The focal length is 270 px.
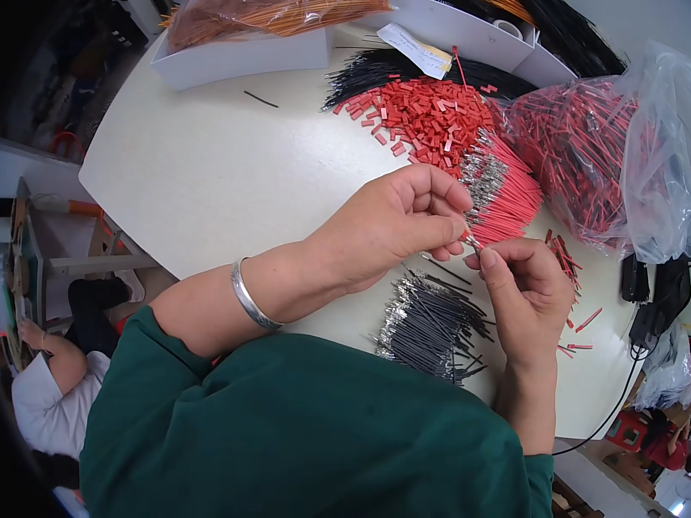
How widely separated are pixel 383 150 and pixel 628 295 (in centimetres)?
46.1

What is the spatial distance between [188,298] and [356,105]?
25.5 cm

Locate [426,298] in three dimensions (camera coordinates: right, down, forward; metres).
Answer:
(0.079, 0.039, 0.250)

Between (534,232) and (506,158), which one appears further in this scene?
(534,232)

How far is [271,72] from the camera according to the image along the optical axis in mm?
254

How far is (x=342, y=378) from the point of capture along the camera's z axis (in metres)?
0.19

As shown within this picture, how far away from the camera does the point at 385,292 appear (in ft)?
0.88

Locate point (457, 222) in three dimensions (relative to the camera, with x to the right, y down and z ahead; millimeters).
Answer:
(87, -28, 191)

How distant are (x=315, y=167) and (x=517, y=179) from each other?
214 mm

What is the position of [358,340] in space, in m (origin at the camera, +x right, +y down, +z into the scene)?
(0.012, 0.084, 0.266)

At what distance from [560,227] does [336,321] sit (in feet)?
0.98

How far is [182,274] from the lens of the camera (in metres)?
0.26

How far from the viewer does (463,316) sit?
0.25 metres

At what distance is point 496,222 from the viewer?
0.815 feet

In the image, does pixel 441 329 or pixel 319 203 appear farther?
pixel 319 203

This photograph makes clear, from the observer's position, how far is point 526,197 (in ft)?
0.76

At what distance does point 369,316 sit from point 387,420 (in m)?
0.12

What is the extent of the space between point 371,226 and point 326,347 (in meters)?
0.11

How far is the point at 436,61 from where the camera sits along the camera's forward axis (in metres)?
0.24

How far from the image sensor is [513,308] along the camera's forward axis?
164 millimetres
